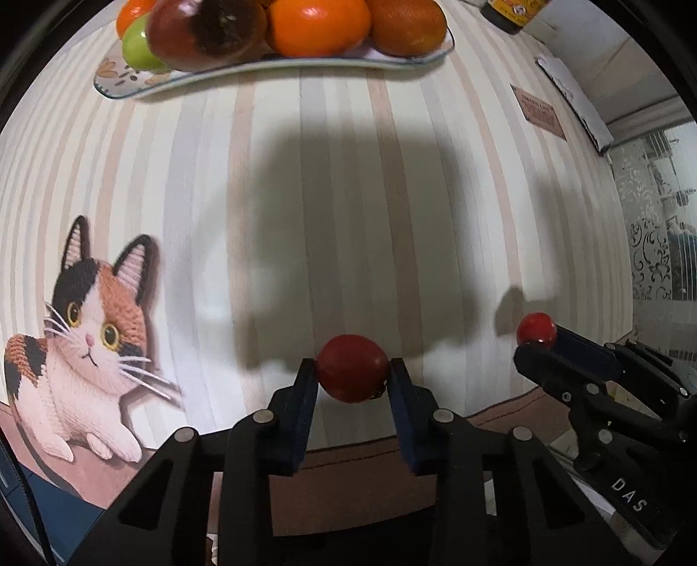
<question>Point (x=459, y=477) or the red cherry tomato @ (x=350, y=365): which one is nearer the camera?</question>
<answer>point (x=459, y=477)</answer>
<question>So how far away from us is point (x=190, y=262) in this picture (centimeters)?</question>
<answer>approx. 12.2 cm</answer>
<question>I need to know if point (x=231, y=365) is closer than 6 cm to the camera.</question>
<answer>no</answer>
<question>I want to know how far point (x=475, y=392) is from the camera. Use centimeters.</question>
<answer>approx. 15.4 cm</answer>
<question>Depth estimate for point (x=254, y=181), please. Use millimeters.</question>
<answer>approx. 128 mm</answer>
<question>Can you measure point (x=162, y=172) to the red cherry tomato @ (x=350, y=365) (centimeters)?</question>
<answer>approx. 15.2 cm</answer>
